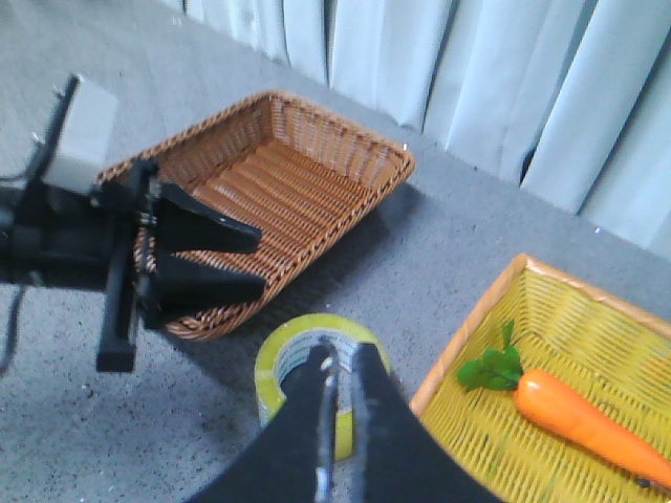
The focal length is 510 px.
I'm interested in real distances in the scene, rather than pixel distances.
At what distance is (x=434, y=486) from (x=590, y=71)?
0.57 metres

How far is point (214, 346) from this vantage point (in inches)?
18.77

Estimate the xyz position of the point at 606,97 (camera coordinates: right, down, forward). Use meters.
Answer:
(0.280, -0.150, 0.544)

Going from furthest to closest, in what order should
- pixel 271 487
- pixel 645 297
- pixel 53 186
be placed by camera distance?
pixel 645 297, pixel 53 186, pixel 271 487

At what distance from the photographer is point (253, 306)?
0.43 metres

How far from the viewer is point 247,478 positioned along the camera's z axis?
0.07m

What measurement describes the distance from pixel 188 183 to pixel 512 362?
401 mm

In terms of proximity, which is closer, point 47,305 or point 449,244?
point 47,305

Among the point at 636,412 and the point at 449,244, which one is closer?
the point at 636,412

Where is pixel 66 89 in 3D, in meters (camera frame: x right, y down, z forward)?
(-0.134, -0.074, 0.255)

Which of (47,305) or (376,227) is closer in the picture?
(47,305)

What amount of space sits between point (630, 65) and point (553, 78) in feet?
0.24

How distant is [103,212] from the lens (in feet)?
0.97

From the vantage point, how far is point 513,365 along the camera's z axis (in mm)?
430

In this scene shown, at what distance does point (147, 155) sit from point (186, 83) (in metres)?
0.29

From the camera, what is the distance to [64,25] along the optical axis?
0.90 meters

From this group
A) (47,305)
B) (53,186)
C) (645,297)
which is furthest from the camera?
(645,297)

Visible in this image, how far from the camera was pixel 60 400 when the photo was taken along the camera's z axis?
0.43 m

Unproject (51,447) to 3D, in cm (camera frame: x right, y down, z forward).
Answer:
(-22.3, 16.1, 40.1)

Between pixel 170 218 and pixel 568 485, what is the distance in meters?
0.36

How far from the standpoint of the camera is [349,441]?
0.10 m

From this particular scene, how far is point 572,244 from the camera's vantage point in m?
0.61

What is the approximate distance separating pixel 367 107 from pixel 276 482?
756 millimetres
